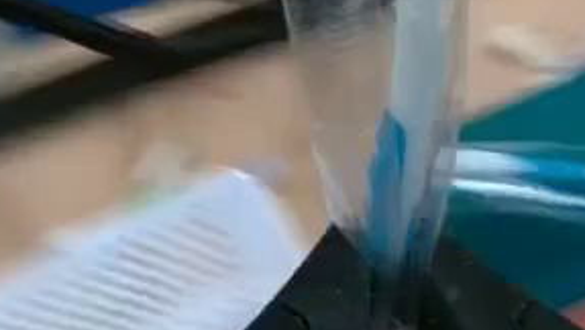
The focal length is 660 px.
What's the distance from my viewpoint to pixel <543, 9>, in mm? 554 millimetres
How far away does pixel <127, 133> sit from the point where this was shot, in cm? 57.2 centimetres
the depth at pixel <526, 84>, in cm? 48.8 centimetres
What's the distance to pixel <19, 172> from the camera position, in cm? 56.9 centimetres
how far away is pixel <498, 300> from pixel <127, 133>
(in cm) 52.6 centimetres
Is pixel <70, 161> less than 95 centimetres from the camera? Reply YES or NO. YES
